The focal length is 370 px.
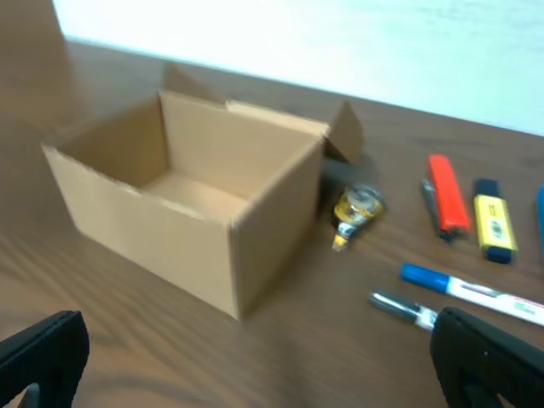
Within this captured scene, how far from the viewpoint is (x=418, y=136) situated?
52.8 cm

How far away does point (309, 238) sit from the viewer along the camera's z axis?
1.175 ft

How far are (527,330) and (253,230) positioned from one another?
0.729 ft

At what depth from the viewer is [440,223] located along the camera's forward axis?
13.89 inches

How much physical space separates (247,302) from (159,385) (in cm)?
8.5

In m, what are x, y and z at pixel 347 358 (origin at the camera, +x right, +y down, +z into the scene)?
(0.053, 0.110, 0.263)

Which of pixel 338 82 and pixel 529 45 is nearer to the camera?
pixel 529 45

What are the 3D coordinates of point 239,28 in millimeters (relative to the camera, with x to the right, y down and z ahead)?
(-60, -326, 678)

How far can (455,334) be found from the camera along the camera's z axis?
0.281ft

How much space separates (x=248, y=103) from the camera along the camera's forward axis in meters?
0.60

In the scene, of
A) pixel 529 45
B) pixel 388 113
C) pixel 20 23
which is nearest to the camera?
pixel 529 45

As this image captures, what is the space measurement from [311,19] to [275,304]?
1.631ft

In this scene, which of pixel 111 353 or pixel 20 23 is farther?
pixel 20 23

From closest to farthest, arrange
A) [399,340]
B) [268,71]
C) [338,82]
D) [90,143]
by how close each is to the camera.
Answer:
1. [399,340]
2. [90,143]
3. [338,82]
4. [268,71]

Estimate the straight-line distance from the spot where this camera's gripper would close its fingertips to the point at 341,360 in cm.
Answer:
19.0

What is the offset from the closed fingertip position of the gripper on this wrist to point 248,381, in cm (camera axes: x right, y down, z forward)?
(-1.1, 8.5, 15.3)

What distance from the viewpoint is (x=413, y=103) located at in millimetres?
600

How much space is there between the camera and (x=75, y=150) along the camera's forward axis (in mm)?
316

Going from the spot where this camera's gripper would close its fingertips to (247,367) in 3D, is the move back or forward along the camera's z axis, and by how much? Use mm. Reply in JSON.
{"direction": "forward", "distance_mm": 160}

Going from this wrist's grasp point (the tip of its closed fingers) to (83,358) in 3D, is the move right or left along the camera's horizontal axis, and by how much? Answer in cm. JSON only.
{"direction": "left", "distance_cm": 4.5}

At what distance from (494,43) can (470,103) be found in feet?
0.28

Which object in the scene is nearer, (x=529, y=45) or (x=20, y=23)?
(x=529, y=45)

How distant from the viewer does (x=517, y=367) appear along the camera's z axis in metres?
0.07

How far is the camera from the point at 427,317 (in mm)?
275

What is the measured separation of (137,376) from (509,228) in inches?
14.45

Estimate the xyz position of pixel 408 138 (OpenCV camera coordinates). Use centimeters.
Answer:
(19.0, -9.1, 52.1)

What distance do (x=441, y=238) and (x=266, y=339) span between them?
20.1 cm
